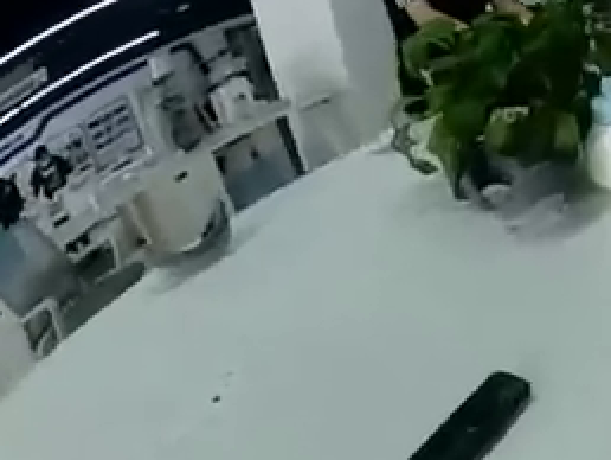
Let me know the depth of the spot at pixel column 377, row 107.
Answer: 295 cm
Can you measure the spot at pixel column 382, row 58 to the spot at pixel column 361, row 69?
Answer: 16 cm
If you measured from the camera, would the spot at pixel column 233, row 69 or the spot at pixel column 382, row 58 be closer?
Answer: the spot at pixel column 382, row 58
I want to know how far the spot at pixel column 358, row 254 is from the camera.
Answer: 66 cm
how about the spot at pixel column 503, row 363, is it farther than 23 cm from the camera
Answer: yes
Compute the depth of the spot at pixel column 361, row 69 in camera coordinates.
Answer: 286 cm
